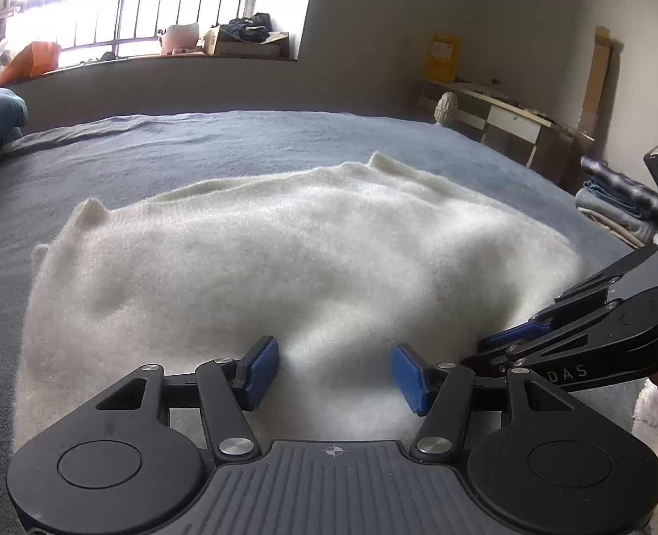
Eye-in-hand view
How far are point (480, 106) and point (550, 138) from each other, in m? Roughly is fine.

0.37 m

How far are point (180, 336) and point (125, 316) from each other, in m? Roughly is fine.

0.03 m

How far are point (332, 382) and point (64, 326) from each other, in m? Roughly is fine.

0.13 m

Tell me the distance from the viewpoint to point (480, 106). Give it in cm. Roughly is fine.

135 cm

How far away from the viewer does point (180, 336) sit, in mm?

144 mm

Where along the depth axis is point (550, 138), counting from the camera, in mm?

1196 mm

